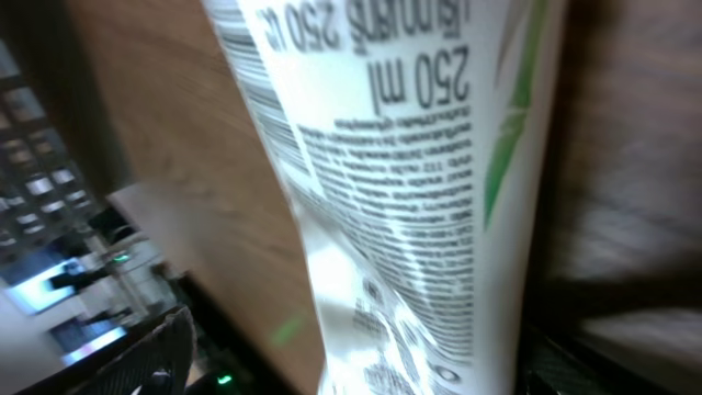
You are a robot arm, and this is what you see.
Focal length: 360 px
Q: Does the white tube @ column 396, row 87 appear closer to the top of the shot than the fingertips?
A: yes
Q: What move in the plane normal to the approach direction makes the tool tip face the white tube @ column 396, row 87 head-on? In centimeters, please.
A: 0.7cm right, 6.4cm up
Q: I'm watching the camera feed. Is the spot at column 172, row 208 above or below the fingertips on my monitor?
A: above
